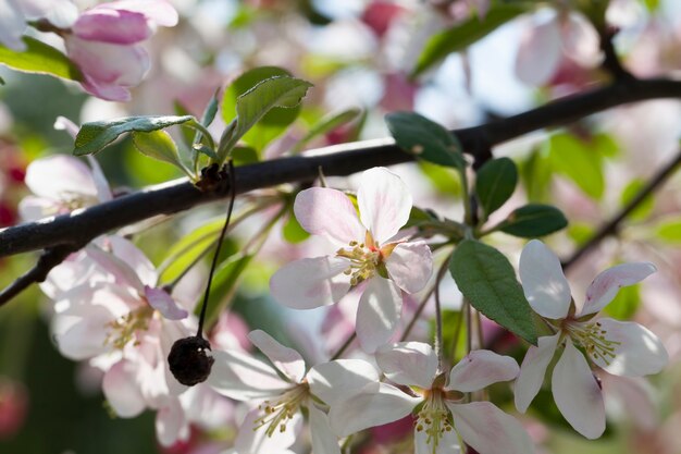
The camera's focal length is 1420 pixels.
| the white petal @ (x=578, y=393) width, estimated | 1.0 centimeters |
| required jaw opening for the pink blossom @ (x=359, y=255) | 3.8 centimeters |
| the white petal @ (x=578, y=393) len | 2.1 centimeters |
| the small dark fruit aperture needed | 0.9 centimeters |
| depth reading for the green foliage @ (x=492, y=286) | 28.9 centimeters |
